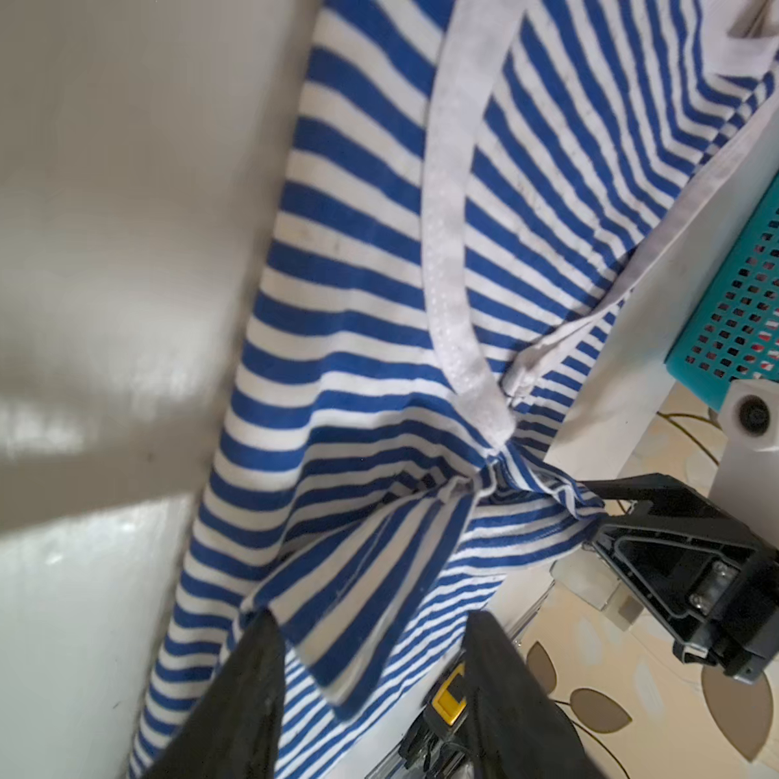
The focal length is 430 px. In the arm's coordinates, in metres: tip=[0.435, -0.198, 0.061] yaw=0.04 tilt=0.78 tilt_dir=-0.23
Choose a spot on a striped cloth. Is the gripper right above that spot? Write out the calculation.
Striped cloth: at (362, 338)
Going straight down, the gripper lands at: (316, 574)
Offset right in the image ≈ 0.029 m
Offset up in the image ≈ 0.044 m
Image right, in the arm's axes = (cos(yaw), sin(yaw)) = (cos(0.04), sin(0.04)) = (0.999, 0.040)
Image up, in the arm's axes = (-sin(yaw), cos(yaw)) = (-0.040, 0.999)
Move = offset right × image right + offset up × image up = 0.029 × (0.999, 0.040) + 0.044 × (-0.040, 0.999) = (0.027, 0.045) m
New position = tip + move = (0.435, -0.198) + (0.027, 0.045) = (0.462, -0.153) m
Distance to move = √(0.027² + 0.045²) = 0.052 m
Lined up (within 0.02 m)? 0.052 ≥ 0.02, so no
